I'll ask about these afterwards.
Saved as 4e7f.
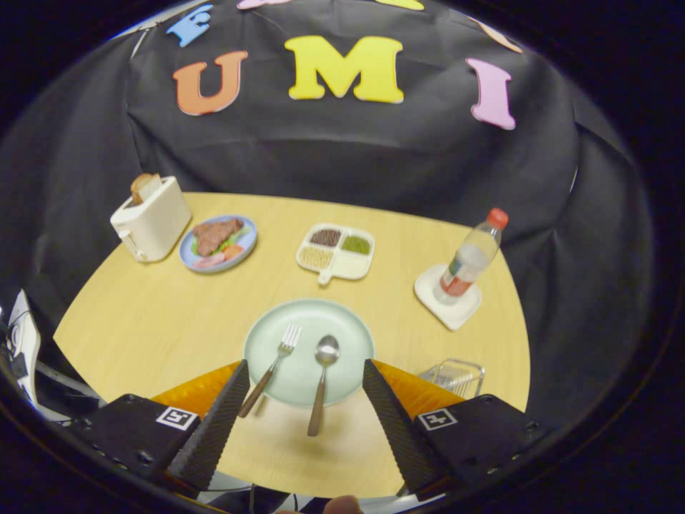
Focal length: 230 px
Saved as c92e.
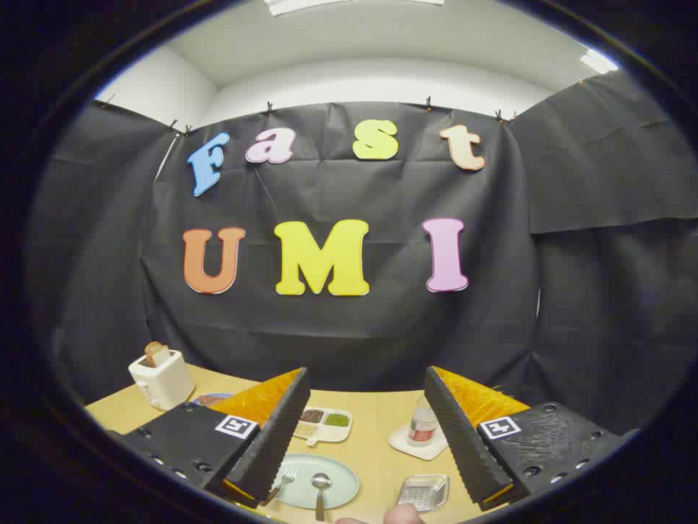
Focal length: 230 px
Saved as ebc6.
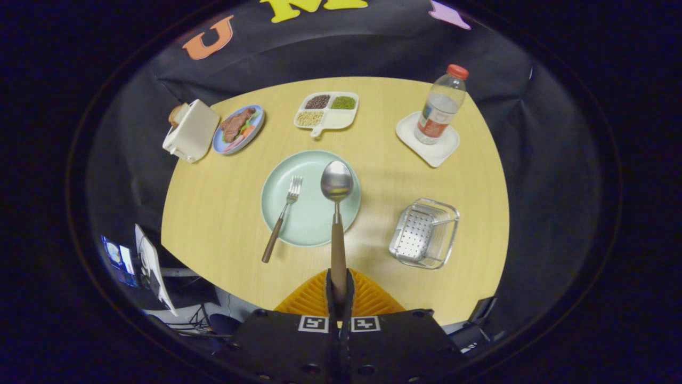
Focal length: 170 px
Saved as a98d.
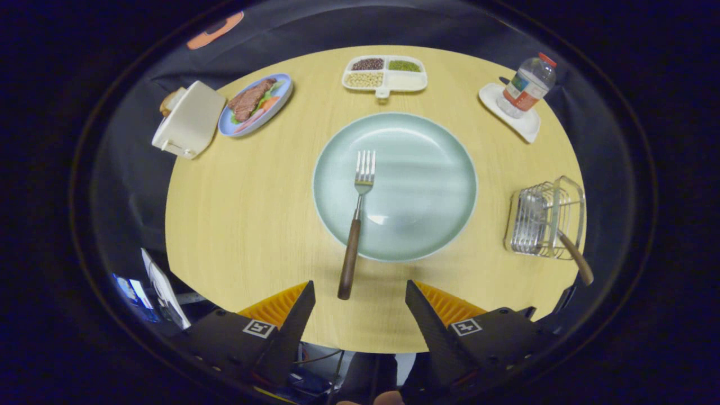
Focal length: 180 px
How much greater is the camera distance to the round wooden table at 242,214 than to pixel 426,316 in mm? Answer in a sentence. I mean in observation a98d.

Measured from the camera, the round wooden table at 242,214 sits behind pixel 426,316 by 157 mm.

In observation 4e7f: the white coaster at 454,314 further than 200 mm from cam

Yes

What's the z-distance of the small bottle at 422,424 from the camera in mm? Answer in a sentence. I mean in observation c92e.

The depth of the small bottle at 422,424 is 335 mm.

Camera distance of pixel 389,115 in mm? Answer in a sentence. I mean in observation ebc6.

From where the picture was taken, pixel 389,115 is about 387 mm away.

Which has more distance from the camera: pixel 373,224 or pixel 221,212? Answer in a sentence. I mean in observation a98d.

Of pixel 221,212 and pixel 373,224, the camera is farther from pixel 221,212.

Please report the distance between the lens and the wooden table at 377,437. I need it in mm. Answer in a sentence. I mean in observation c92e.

The range from the camera to the wooden table at 377,437 is 416 mm.

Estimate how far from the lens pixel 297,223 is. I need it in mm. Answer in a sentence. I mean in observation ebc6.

The camera's distance to pixel 297,223 comes out to 321 mm.

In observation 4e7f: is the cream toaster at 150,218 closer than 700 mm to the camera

Yes

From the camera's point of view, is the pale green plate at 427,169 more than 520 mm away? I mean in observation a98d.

No

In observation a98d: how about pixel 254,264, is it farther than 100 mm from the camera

Yes

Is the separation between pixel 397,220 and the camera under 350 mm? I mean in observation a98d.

Yes

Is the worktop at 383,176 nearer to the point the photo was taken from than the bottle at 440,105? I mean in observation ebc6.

No

